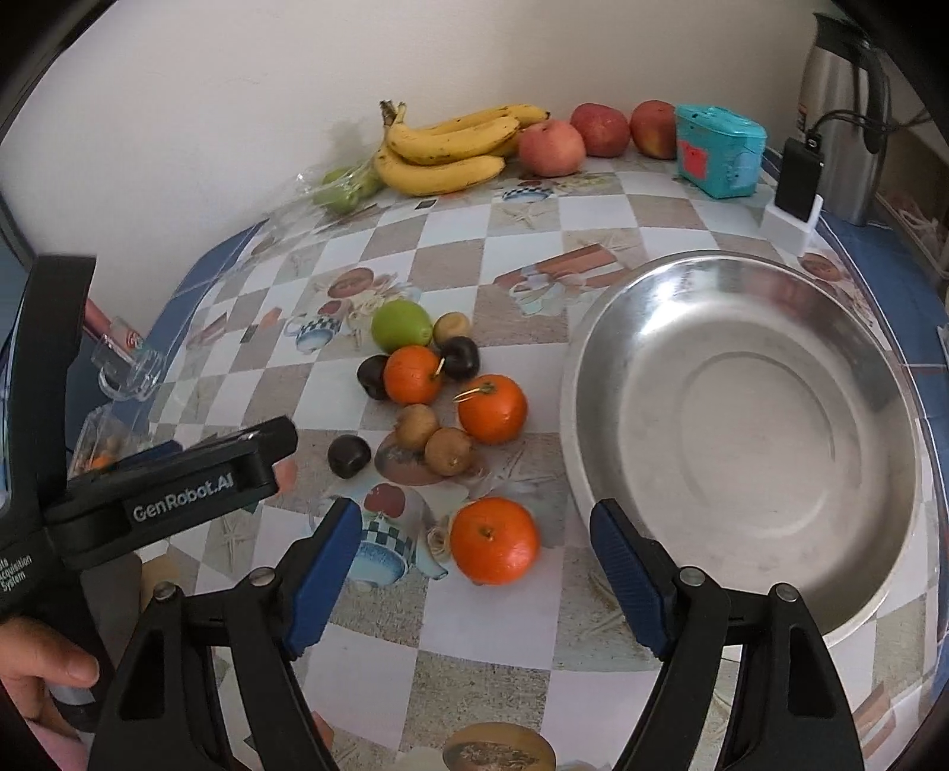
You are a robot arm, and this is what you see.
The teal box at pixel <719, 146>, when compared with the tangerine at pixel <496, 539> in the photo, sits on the right.
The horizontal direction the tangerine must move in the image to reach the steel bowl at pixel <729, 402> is right.
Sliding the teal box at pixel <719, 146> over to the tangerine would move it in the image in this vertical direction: down.
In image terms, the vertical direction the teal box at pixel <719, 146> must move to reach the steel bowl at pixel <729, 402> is down.
